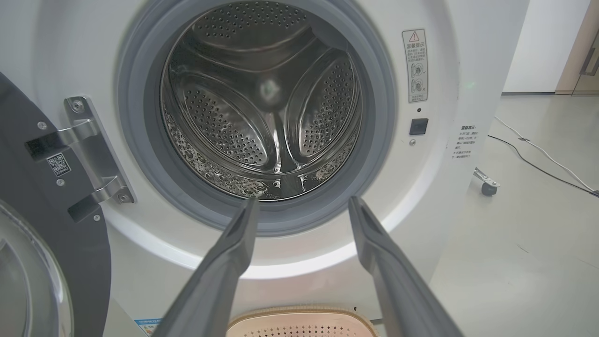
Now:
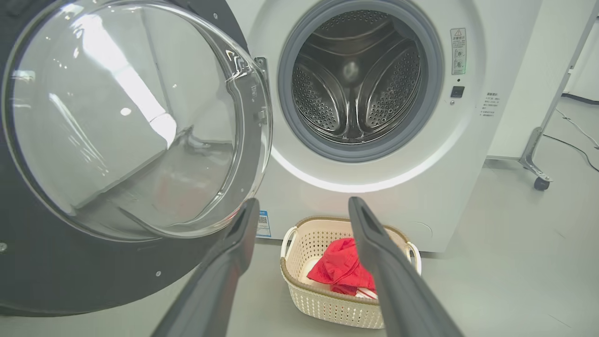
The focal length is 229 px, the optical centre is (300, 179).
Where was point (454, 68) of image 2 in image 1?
[411, 92]
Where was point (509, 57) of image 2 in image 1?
[489, 73]
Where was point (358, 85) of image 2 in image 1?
[283, 107]
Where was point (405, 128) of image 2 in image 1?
[350, 183]
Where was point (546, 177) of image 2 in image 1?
[493, 182]
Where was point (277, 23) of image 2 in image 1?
[90, 32]
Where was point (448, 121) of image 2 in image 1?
[409, 168]
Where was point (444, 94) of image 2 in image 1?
[400, 131]
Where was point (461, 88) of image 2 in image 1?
[424, 121]
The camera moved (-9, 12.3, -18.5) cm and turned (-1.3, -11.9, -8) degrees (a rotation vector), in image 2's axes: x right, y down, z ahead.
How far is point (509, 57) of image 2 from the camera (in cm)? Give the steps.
In image 1: (489, 73)
Lens distortion: too large to triangulate
Estimated depth: about 38.4 cm
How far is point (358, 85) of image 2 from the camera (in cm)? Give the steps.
In image 1: (283, 107)
Lens distortion: small
Without the rotation = (283, 107) rotated by (1.3, 11.9, 8) degrees = (341, 102)
Disparity in x = 341 - 358 = -17 px
Pixels from centre = 341 - 300 = 41 px
Depth = (focal length * move right - pixels from centre * move ahead) / disparity = (229 * (-9) - 41 * (-18.5)) / (-17) = (-2061 - (-758.5)) / (-17) = -1302.5 / (-17) = 76.6 cm
